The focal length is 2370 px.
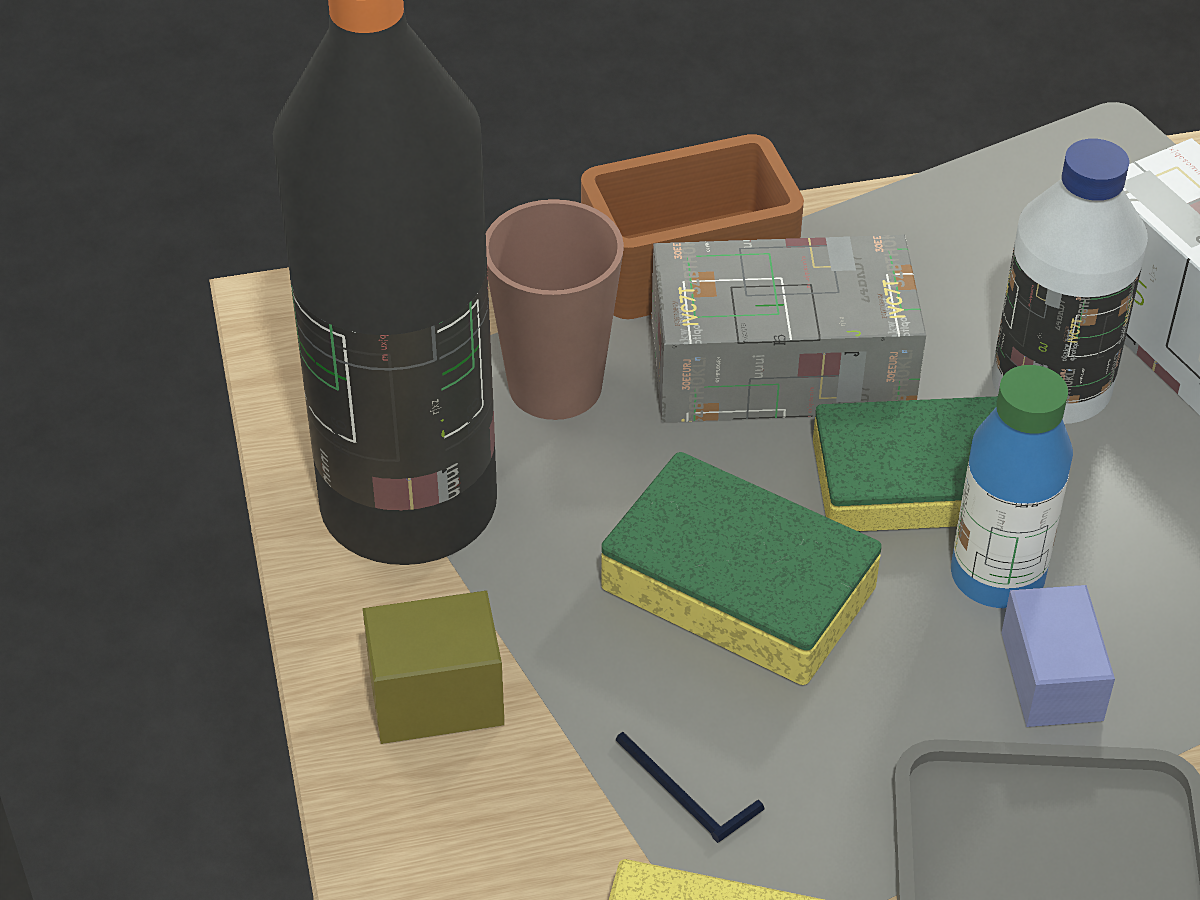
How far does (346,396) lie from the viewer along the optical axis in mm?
1062

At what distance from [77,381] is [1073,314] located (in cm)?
141.7

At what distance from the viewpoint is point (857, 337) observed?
3.834ft

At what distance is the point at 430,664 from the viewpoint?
1040mm

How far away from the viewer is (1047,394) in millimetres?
1045

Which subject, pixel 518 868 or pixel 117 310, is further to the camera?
pixel 117 310

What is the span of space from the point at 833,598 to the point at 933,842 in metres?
0.123

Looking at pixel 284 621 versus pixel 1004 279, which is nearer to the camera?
pixel 284 621

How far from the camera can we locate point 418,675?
103.7 centimetres

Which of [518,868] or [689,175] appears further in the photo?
[689,175]

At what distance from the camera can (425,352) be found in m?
1.041

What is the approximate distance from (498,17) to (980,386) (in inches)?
64.39

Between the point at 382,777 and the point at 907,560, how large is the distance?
27.7 centimetres

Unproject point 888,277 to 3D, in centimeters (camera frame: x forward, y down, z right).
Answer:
(119.7, -8.7, 14.6)

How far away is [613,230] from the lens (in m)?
1.161

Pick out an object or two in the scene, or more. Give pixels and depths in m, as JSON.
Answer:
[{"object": "cup", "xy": [554, 323], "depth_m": 1.146}]

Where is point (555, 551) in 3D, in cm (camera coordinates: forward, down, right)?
(114.8, 4.9, -2.2)

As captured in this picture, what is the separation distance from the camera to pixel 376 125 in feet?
3.154
